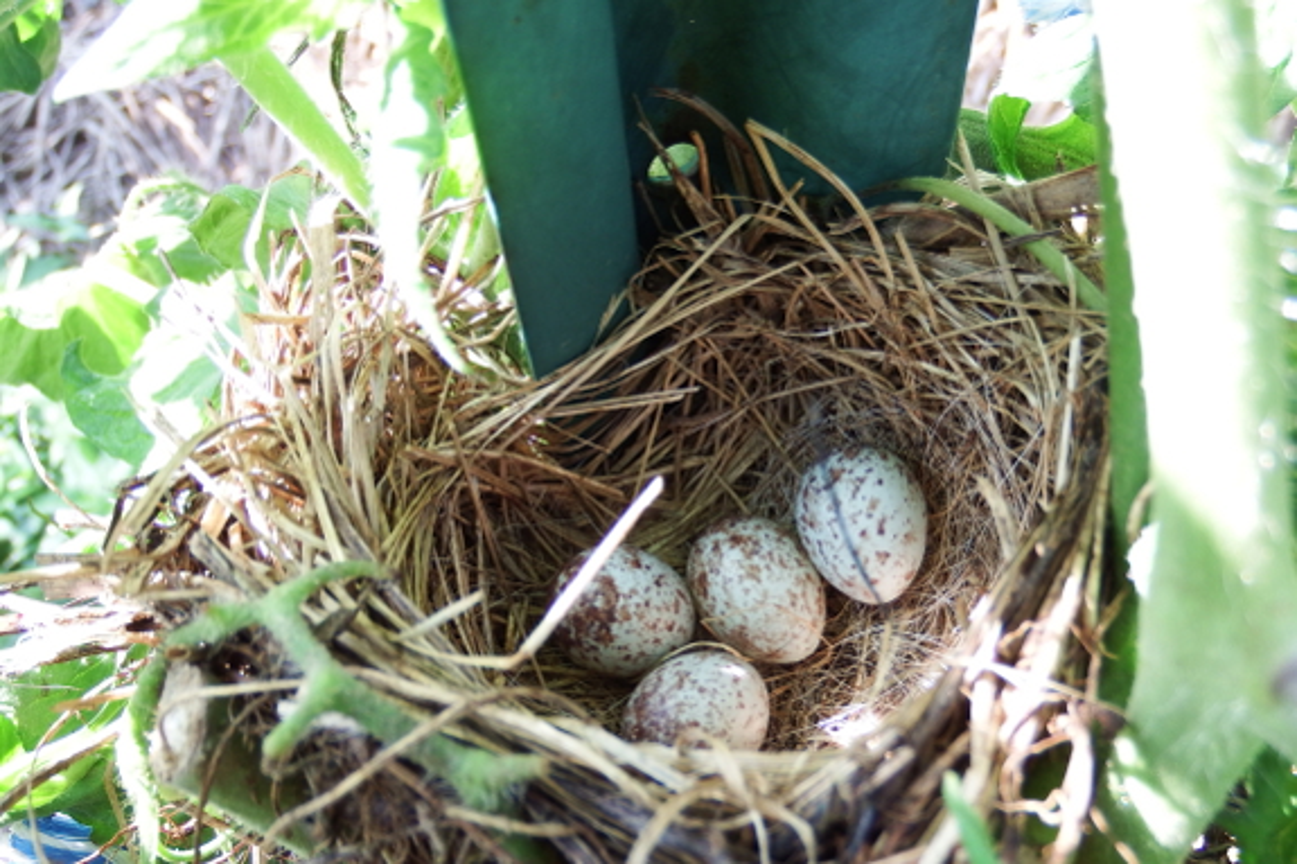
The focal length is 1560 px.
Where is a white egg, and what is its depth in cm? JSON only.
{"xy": [862, 522], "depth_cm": 19.3}
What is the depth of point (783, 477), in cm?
21.2
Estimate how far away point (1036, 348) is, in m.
0.18
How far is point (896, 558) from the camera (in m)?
0.19
